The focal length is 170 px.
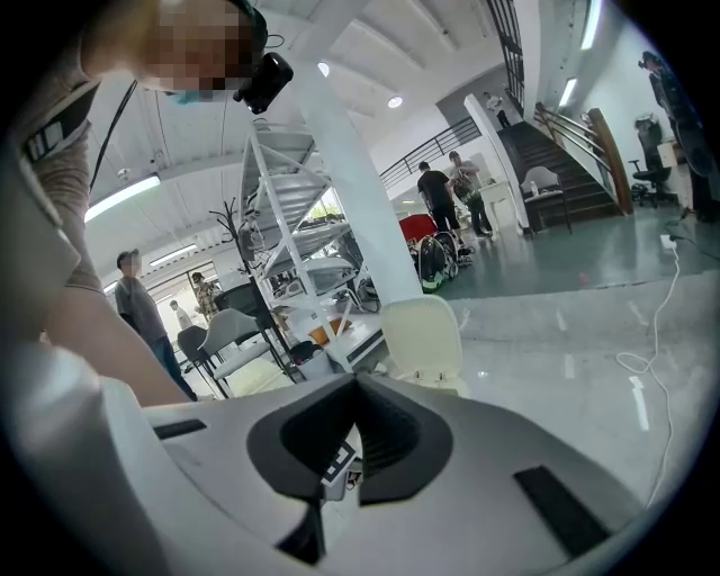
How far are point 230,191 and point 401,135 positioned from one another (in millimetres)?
5507

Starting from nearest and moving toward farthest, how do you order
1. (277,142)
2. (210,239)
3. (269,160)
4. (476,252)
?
(277,142), (269,160), (476,252), (210,239)

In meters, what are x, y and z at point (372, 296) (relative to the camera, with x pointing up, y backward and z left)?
(-0.077, -1.551, -0.133)

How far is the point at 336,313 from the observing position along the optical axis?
6.181ft

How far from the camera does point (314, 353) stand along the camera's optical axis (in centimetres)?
110.7

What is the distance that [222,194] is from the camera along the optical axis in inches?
86.54

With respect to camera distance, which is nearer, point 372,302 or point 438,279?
point 438,279

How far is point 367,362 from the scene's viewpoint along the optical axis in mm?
1170

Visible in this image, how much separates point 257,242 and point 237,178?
1.696 m

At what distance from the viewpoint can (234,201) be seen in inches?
104.21

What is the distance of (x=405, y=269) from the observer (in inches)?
41.95

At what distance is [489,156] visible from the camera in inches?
106.70

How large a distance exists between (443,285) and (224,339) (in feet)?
5.676

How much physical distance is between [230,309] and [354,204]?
1.242m

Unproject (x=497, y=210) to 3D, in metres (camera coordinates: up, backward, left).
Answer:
(1.343, -2.318, -2.422)

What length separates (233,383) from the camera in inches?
27.12

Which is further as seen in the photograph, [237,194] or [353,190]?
[237,194]
